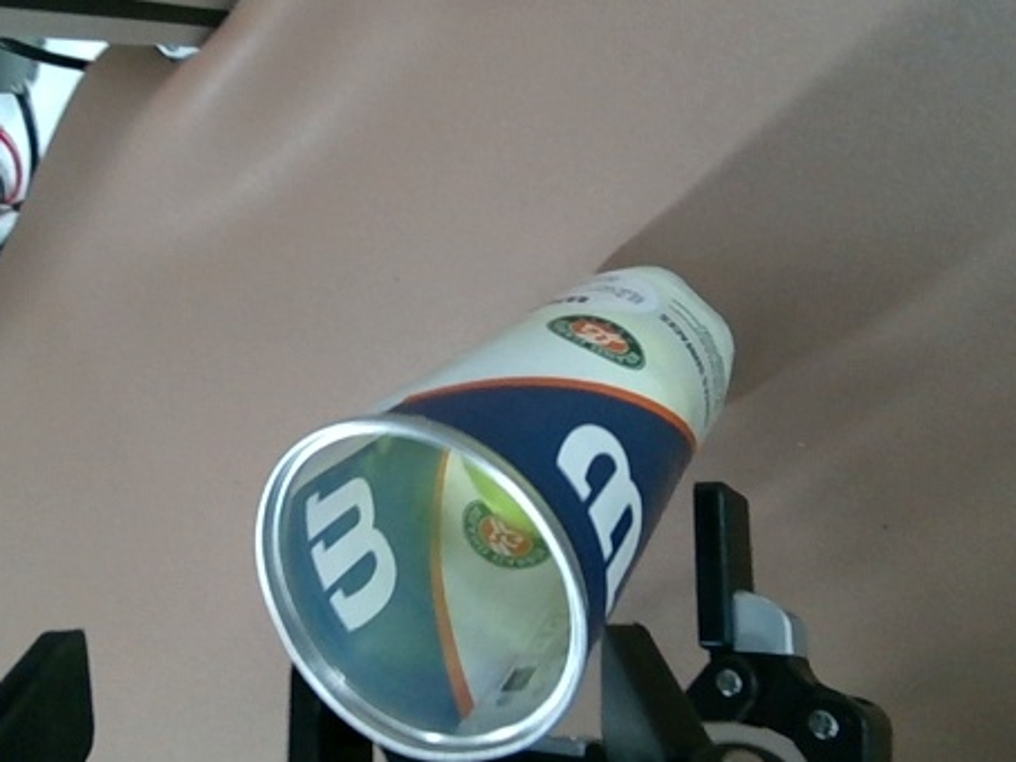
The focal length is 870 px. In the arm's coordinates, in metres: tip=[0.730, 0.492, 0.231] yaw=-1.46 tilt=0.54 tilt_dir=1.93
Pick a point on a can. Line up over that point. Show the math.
Can: at (451, 536)
Going straight down, the gripper lands at: (457, 539)
Gap right in the picture ≈ -0.002 m
Gap up in the picture ≈ -0.001 m
Picture right, in the arm's axes = (cos(yaw), sin(yaw)) = (cos(-1.46), sin(-1.46)) = (0.111, -0.994)
Picture up, in the arm's axes = (-sin(yaw), cos(yaw)) = (0.994, 0.111)
Move = gap right × picture right + gap up × picture up = -0.002 × (0.111, -0.994) + (-0.001) × (0.994, 0.111) = (-0.001, 0.002) m
New position = tip + move = (0.730, 0.492) + (-0.001, 0.002) = (0.729, 0.494) m
Length of the move = √((-0.001)² + 0.002²) = 0.002 m
Lined up already (within 0.02 m)? 0.002 < 0.02, so yes
